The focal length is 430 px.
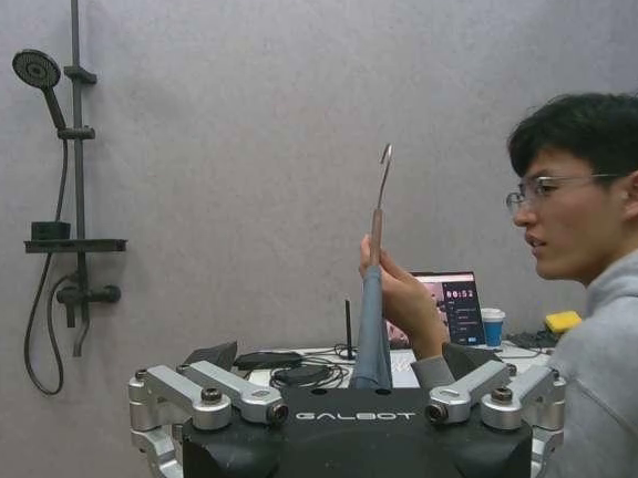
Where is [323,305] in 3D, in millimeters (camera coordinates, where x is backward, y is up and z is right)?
(-1481, -229, 18)

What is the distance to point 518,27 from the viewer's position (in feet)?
4.97

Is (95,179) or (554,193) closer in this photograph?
(554,193)

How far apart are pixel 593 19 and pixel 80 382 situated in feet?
7.09

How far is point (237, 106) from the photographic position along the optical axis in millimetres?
1475

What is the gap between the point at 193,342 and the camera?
1.46 m

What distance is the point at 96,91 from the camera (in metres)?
1.46

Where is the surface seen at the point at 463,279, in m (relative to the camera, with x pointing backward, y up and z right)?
(-1.322, -0.124, 0.441)

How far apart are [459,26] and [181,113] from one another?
99.5cm

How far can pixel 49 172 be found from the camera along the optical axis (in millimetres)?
1448

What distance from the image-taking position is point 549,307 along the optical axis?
1515 mm

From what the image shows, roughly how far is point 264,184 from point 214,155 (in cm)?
19.3

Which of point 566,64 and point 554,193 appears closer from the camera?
point 554,193

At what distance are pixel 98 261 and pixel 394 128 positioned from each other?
1098 mm

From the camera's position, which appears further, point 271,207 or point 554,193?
point 271,207

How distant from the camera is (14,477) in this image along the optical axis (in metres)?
1.43

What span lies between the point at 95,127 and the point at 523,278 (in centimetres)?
154.8

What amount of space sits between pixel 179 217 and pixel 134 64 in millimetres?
533

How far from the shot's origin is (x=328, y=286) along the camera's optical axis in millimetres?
1483

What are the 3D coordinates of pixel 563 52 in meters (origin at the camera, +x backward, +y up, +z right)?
(-1.521, 0.651, 0.851)

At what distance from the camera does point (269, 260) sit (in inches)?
58.08
